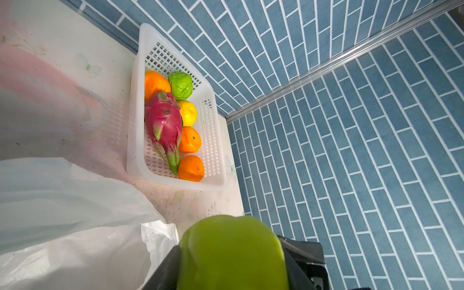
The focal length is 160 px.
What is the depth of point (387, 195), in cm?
53.8
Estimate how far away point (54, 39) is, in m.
0.299
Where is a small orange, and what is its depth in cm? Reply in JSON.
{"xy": [191, 166], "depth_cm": 42.2}
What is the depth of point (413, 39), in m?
0.559
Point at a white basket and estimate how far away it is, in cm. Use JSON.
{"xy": [158, 56], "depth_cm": 42.2}
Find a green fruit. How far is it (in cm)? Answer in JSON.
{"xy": [231, 249], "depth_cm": 7.3}
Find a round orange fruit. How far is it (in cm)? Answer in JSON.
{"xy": [157, 83], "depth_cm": 38.1}
